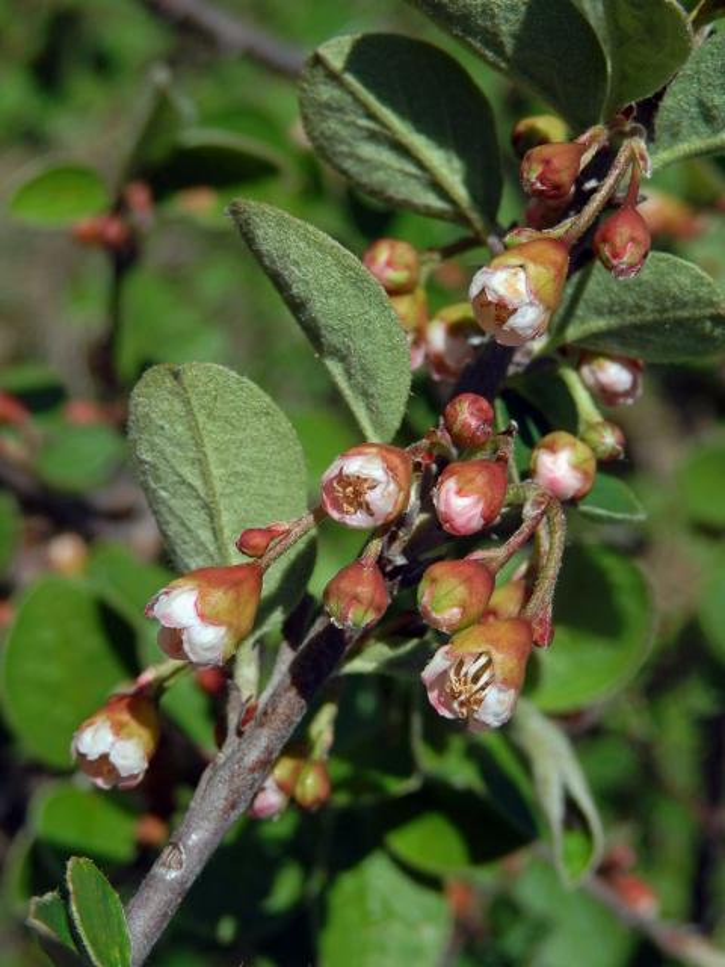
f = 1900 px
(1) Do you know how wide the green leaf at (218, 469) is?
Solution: That'd be about 11 mm.
